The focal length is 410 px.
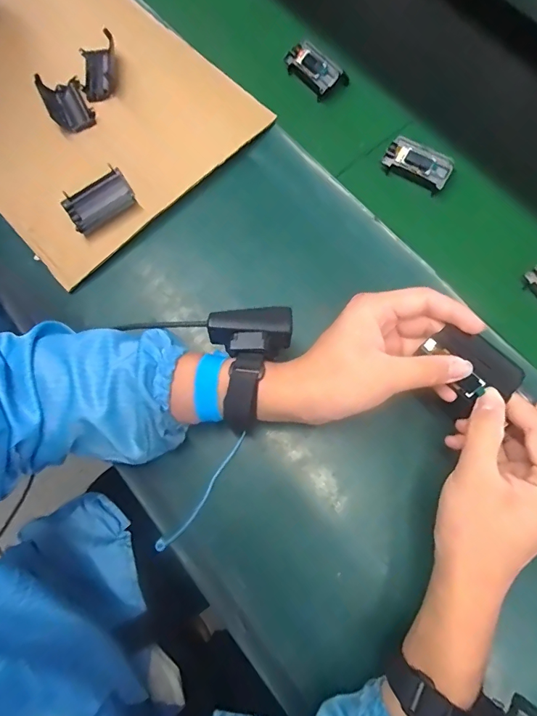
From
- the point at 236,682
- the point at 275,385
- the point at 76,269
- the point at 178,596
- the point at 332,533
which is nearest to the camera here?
the point at 275,385

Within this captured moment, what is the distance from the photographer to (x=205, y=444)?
0.387 meters

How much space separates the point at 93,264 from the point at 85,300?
3.9 cm

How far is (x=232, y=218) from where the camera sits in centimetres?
45.2

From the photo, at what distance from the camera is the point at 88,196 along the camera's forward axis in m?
0.442

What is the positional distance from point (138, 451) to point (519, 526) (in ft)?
0.932

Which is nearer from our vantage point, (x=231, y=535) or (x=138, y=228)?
(x=231, y=535)

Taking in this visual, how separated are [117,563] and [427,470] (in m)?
0.354

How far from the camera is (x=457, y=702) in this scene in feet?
0.869

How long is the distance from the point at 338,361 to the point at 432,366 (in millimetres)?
68

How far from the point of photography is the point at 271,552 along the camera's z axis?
36.6cm

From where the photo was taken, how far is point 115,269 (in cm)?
44.6

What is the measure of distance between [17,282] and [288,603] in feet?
1.378

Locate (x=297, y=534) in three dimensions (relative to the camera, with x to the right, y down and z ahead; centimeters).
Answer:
(2.6, 15.6, 36.8)

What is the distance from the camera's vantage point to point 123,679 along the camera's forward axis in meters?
0.355

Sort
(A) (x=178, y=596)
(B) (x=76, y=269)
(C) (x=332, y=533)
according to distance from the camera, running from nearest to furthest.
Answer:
(C) (x=332, y=533), (B) (x=76, y=269), (A) (x=178, y=596)

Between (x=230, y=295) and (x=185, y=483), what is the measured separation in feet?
0.623

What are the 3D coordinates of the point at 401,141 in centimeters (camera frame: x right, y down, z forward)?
(14.3, -23.2, 44.5)

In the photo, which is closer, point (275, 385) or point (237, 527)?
point (275, 385)

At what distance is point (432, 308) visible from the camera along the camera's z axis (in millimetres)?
309

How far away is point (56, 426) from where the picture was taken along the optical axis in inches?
13.25

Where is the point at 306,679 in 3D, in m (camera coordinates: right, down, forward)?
(0.030, 0.255, 0.330)

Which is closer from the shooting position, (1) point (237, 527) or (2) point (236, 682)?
(1) point (237, 527)
